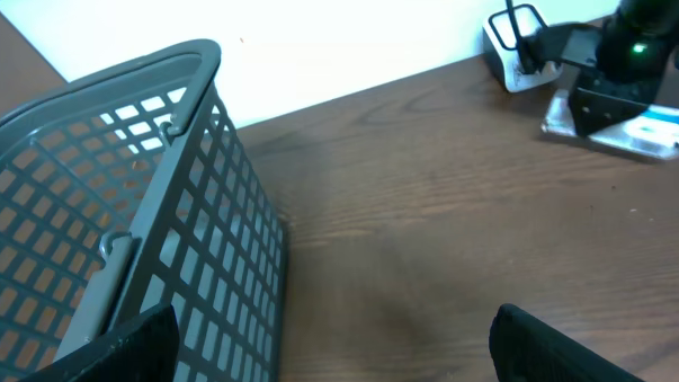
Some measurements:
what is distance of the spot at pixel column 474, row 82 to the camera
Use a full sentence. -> The depth of the spot at pixel column 474, row 82 is 62.8 centimetres.
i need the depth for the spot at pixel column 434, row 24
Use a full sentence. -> From the viewpoint of this photo, the spot at pixel column 434, row 24 is 63.5 centimetres away.
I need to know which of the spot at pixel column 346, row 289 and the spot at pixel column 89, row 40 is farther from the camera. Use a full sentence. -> Checking the spot at pixel column 346, row 289 against the spot at pixel column 89, row 40, the farther from the camera turns out to be the spot at pixel column 89, row 40.
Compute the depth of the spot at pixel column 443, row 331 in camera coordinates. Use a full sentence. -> Judging by eye, the spot at pixel column 443, row 331 is 37.6 centimetres from the camera.
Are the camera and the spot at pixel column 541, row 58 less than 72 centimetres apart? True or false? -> true
